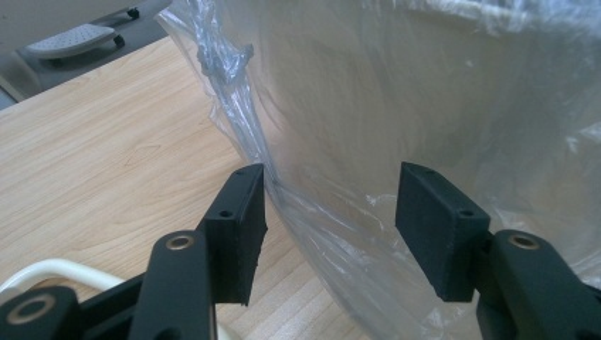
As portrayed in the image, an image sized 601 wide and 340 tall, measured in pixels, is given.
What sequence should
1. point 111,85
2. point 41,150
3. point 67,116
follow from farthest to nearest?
point 111,85, point 67,116, point 41,150

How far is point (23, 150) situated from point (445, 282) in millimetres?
358

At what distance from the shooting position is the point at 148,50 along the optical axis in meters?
0.374

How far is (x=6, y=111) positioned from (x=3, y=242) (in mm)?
187

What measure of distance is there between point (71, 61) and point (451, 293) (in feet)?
6.823

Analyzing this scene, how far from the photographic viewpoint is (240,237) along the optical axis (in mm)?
71

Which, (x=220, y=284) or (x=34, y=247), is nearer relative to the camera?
(x=220, y=284)

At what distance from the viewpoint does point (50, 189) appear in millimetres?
245

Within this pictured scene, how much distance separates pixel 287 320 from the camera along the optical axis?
164 mm

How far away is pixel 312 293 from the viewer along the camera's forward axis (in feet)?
0.560

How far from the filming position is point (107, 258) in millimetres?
200

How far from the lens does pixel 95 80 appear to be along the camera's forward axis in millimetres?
345

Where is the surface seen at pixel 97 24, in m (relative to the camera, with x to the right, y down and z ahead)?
(-1.099, -0.781, 1.641)

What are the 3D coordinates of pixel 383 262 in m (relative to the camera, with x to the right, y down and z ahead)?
(0.041, 0.047, 0.154)

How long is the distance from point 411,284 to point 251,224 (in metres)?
0.099

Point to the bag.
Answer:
(425,85)

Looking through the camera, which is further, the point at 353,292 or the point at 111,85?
the point at 111,85

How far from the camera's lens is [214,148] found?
0.830ft
